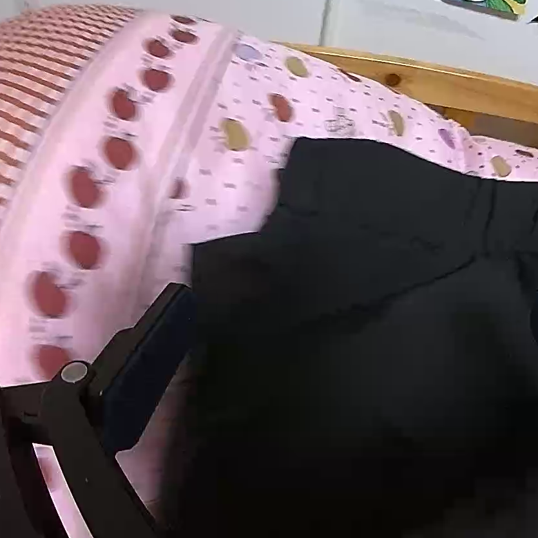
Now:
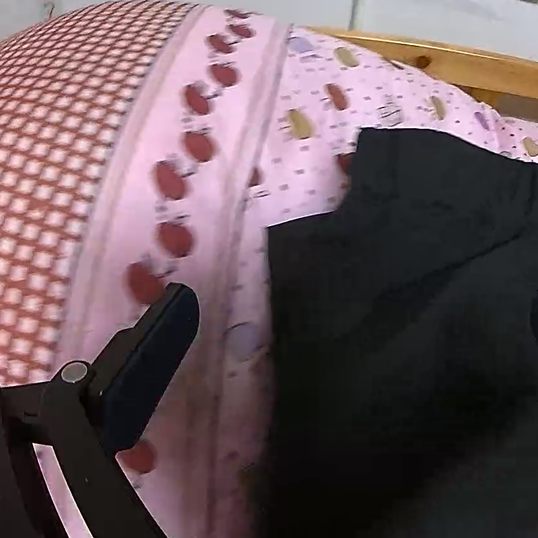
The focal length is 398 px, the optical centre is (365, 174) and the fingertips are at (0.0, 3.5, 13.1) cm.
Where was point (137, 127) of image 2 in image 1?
[59, 129]
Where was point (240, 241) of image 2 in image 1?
[157, 257]
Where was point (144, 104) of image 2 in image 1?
[69, 106]
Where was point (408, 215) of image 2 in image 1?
[345, 236]
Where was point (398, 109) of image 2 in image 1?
[350, 123]
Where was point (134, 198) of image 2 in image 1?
[47, 203]
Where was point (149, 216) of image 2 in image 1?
[59, 223]
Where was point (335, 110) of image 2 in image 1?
[277, 121]
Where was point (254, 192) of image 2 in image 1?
[176, 205]
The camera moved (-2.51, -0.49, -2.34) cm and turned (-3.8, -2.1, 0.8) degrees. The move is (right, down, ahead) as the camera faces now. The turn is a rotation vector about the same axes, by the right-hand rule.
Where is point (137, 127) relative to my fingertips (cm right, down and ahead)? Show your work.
Same point in image 1: (59, 129)
Lens distortion: too large to triangulate
Depth by eye ≈ 16.6 cm
Right of the camera ≈ -10.9 cm
Down from the camera ≈ -2.2 cm
Offset = (right, down, depth) - fingertips = (-10.9, -2.2, 16.6) - (0.0, 3.5, 13.1) = (-10.9, -5.7, 3.5) cm
Is that point where the fingertips would close? no
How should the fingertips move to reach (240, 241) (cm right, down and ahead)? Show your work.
Same point in image 1: (157, 257)
Lens distortion: too large to triangulate
Depth by eye ≈ 17.7 cm
Right of the camera ≈ -5.9 cm
Down from the camera ≈ 3.1 cm
Offset = (right, down, depth) - fingertips = (-5.9, 3.1, 17.7) - (0.0, 3.5, 13.1) = (-5.9, -0.4, 4.6) cm
Is that point where the fingertips would close? no
